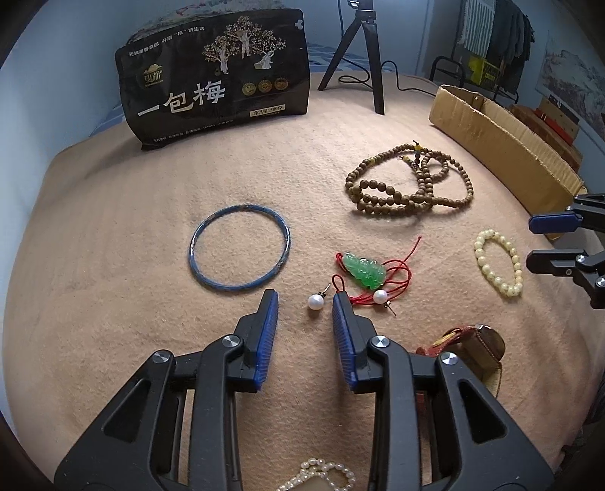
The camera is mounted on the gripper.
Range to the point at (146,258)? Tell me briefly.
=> Roughly 14.1 cm.
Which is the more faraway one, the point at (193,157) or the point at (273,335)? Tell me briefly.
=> The point at (193,157), it's more distant.
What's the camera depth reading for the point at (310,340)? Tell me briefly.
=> The camera is 11.4 cm from the point at (310,340).
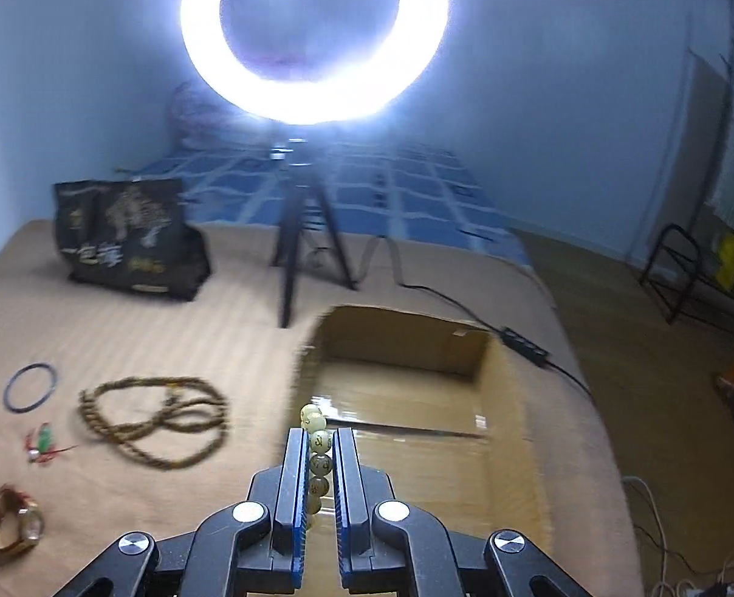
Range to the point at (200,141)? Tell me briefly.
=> Roughly 104.5 cm.
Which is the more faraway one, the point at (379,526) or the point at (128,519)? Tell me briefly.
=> The point at (128,519), it's more distant.
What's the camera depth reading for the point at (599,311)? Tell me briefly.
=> The camera is 124.1 cm from the point at (599,311).
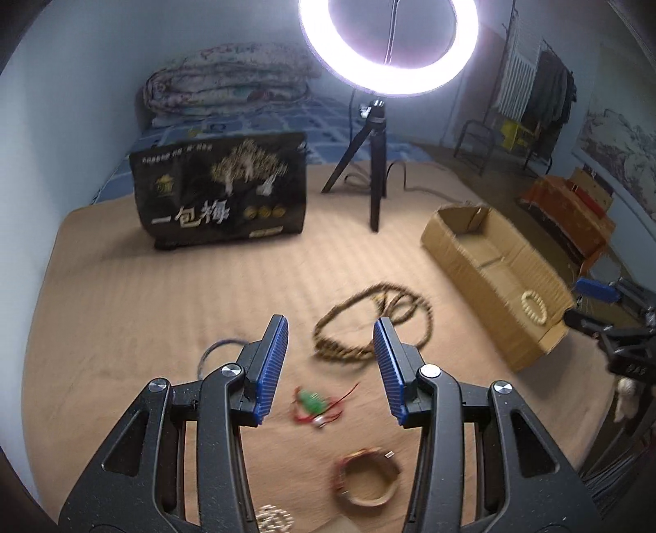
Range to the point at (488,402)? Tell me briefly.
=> Roughly 6.1 cm.
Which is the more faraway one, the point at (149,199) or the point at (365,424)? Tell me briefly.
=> The point at (149,199), it's more distant.
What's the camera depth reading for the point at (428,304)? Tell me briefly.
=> The camera is 29.6 cm from the point at (428,304).
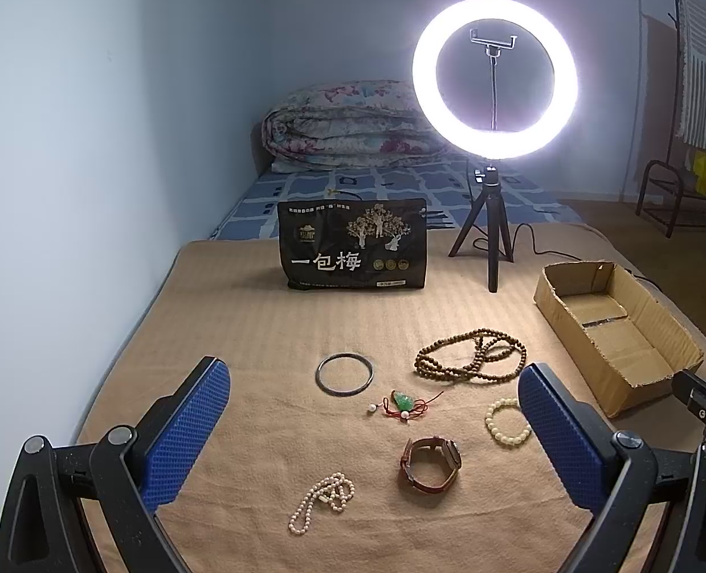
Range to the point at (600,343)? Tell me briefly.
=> Roughly 40.8 cm.
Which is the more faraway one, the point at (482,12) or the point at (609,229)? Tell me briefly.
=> The point at (609,229), it's more distant.
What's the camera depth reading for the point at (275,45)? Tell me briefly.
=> The camera is 135.6 cm from the point at (275,45).
